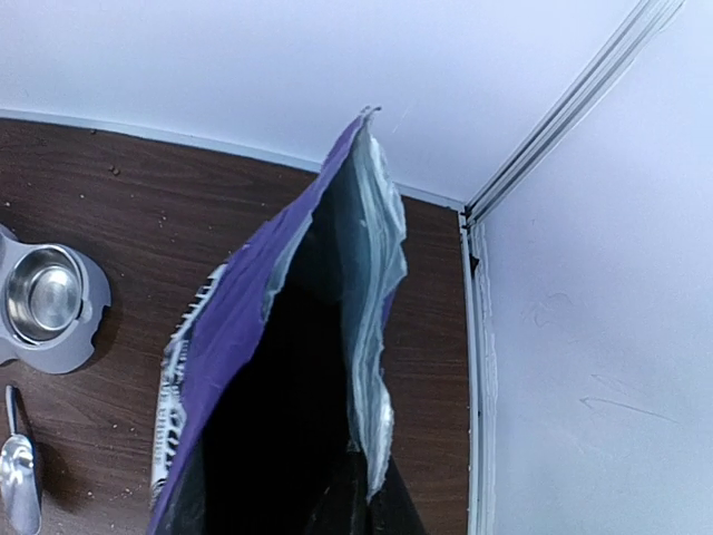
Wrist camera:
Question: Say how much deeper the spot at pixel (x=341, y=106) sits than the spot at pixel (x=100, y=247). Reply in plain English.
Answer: Along the optical axis, the spot at pixel (x=341, y=106) is offset behind the spot at pixel (x=100, y=247) by 93 mm.

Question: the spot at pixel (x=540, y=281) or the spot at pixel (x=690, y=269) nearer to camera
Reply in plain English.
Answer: Of the spot at pixel (x=540, y=281) and the spot at pixel (x=690, y=269), nearest the camera position is the spot at pixel (x=690, y=269).

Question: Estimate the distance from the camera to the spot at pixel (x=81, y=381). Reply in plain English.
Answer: The distance from the camera to the spot at pixel (x=81, y=381) is 346 mm.

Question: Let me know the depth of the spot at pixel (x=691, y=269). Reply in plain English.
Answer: The image puts the spot at pixel (x=691, y=269) at a depth of 274 mm.

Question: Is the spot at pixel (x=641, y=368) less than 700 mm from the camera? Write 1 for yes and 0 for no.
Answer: 1

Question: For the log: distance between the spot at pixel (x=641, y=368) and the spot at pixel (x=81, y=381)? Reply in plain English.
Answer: The segment joining the spot at pixel (x=641, y=368) and the spot at pixel (x=81, y=381) has a length of 625 mm.

